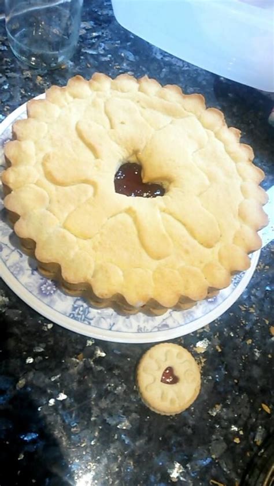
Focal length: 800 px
How far back from the lens is the heart-shaped jam center at (134, 182)?
[A] 26.6 inches [B] 7.3 inches [C] 13.9 inches [D] 3.8 inches
Answer: A
How far back from the lens is the small jammie dodger biscuit at (168, 378)?
[A] 51.6 inches [B] 25.0 inches
Answer: B
How far back from the lens is the spot at pixel (267, 127)?
[A] 22.8 inches [B] 15.8 inches [C] 33.0 inches
Answer: C
